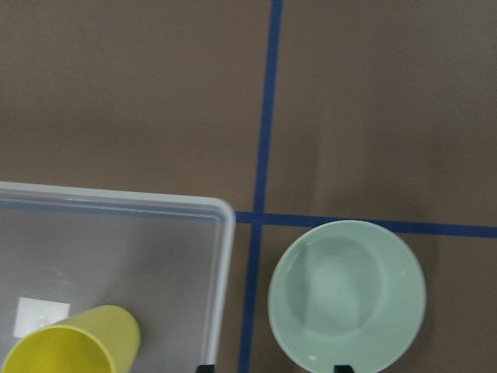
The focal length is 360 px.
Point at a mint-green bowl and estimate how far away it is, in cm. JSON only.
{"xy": [347, 291], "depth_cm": 31.7}
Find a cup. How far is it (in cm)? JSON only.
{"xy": [97, 341], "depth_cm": 23.9}
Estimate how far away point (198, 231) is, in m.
0.317
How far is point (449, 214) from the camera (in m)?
0.321
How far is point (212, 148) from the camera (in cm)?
31.9
